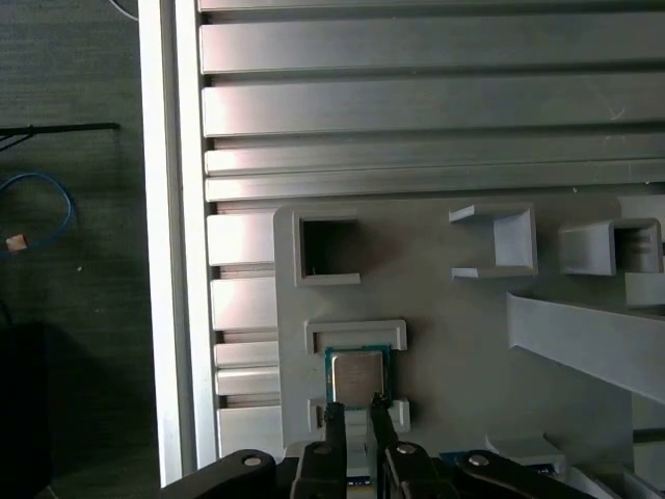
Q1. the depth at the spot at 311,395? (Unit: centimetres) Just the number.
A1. 24.6

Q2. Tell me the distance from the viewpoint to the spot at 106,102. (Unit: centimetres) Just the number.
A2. 110.2

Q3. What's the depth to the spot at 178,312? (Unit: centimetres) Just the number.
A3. 25.4

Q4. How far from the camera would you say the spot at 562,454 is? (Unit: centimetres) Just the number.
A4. 22.8

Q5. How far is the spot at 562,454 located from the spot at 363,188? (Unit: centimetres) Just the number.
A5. 19.0

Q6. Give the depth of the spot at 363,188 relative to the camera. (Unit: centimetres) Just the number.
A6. 25.6

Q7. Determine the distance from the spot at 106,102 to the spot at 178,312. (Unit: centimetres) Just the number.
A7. 108.8

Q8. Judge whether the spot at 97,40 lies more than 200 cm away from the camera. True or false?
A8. False

